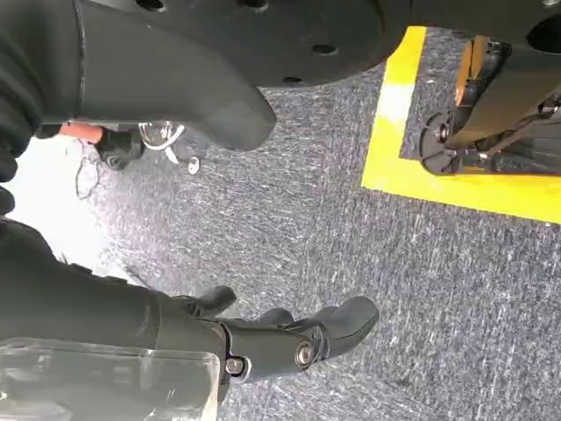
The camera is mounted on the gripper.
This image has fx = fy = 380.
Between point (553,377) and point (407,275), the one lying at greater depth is point (407,275).
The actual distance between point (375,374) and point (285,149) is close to 45.0 cm.
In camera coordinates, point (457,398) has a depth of 52.3 cm.
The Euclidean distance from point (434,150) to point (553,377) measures 32.0 cm.
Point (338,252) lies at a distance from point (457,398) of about 28.0 cm.
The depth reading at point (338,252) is 67.5 cm.
